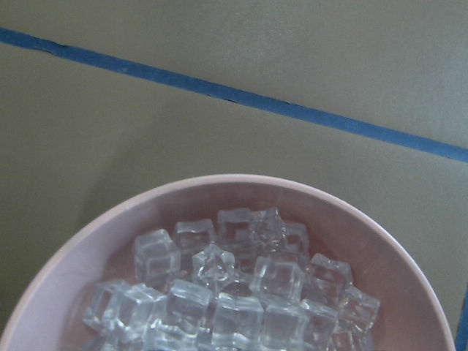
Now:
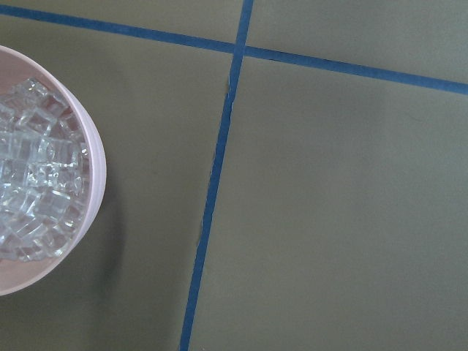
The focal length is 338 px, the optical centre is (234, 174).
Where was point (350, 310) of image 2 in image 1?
out of view
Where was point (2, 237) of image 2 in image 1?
out of view
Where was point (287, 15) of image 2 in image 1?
out of view
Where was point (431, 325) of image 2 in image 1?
out of view
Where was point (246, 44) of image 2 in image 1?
out of view
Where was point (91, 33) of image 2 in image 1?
[312, 128]
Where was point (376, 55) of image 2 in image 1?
out of view
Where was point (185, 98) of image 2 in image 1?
[434, 226]
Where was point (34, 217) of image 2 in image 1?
out of view
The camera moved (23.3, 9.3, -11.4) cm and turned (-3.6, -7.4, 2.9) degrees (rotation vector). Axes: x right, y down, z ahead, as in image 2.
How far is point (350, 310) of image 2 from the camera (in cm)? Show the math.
Same point in image 1: out of view, so can't triangulate
Depth ≈ 34.9 cm
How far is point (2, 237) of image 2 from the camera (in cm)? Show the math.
Same point in image 1: out of view, so can't triangulate
Depth ≈ 30.5 cm
